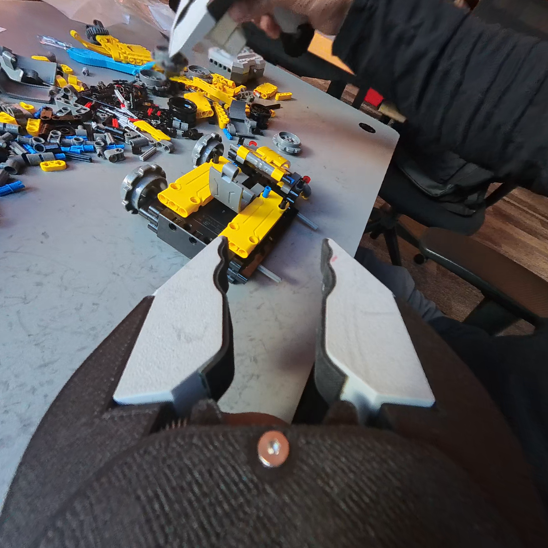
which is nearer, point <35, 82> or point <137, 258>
point <137, 258>
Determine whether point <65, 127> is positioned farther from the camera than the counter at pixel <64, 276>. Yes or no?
yes
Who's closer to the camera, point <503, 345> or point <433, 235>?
point <503, 345>
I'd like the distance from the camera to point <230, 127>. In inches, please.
12.3
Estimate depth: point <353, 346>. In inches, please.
3.0
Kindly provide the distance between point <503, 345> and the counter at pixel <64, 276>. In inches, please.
14.4
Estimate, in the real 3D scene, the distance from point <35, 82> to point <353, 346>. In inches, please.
14.9
